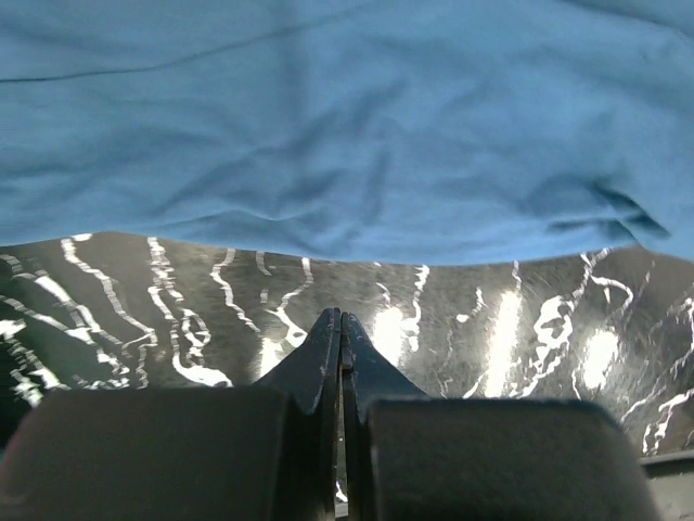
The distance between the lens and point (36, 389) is 244 millimetres.
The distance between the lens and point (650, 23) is 161 millimetres.
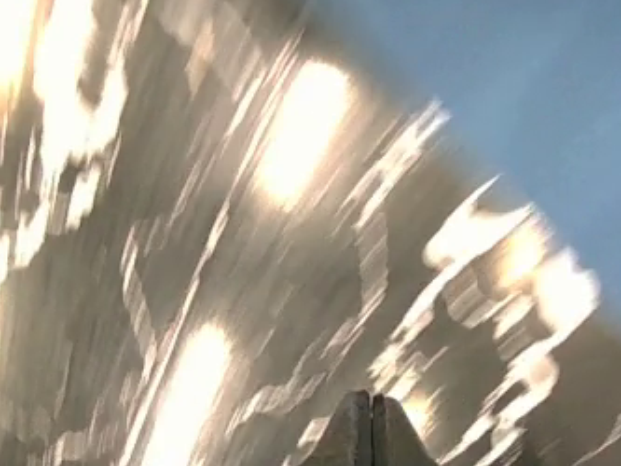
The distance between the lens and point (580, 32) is 208 millimetres.
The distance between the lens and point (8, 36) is 221 millimetres.
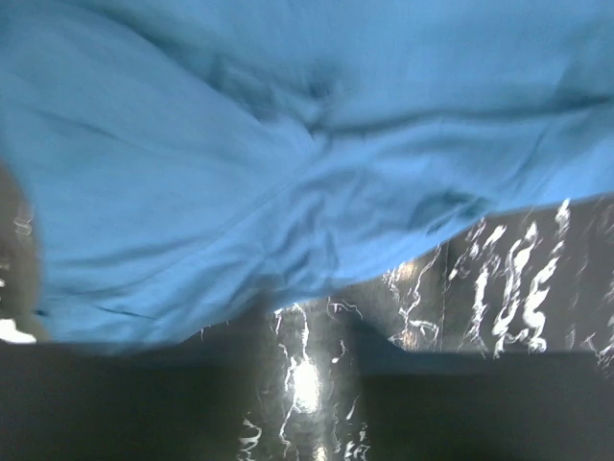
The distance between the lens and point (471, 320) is 380 millimetres.
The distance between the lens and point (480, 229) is 342 millimetres.
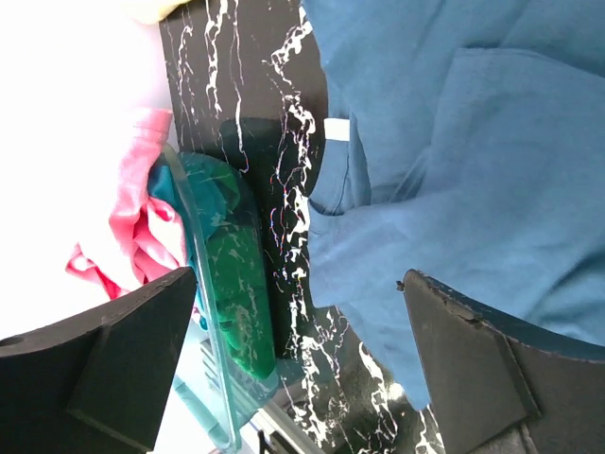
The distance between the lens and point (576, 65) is 142 millimetres.
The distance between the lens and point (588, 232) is 158 millimetres.
